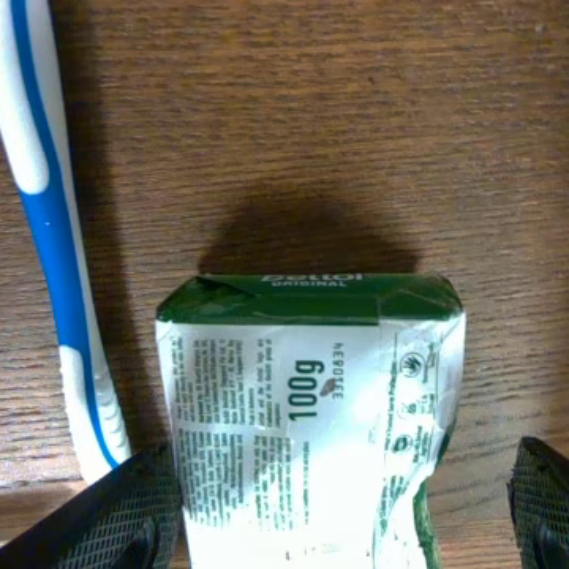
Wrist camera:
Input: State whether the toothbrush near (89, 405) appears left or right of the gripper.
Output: Left, I think.
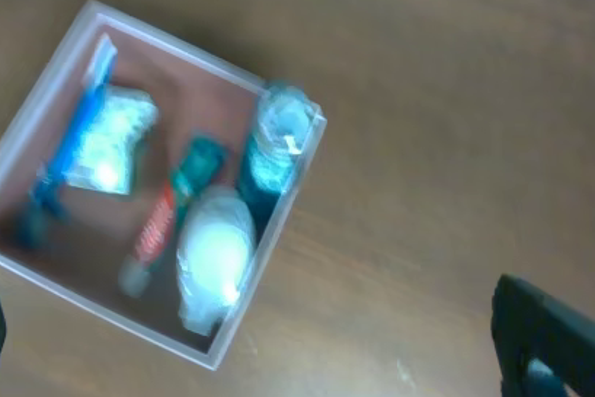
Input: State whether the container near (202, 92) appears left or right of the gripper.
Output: Left, I think.
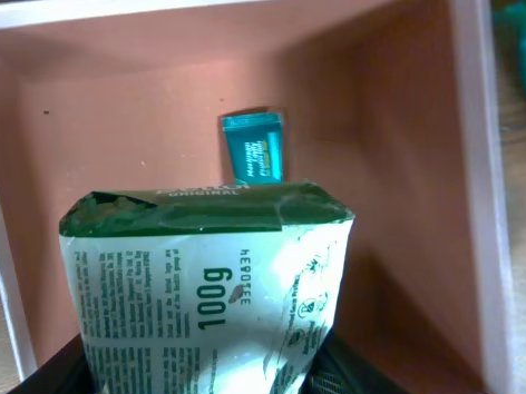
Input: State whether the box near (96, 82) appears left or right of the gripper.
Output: Left, I think.
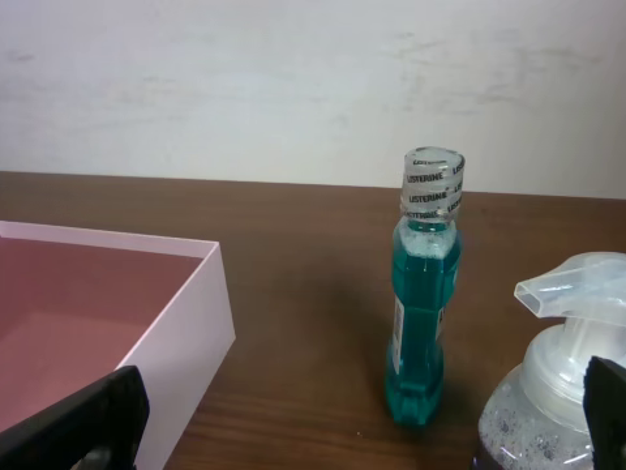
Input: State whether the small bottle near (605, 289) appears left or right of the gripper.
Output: Right, I think.
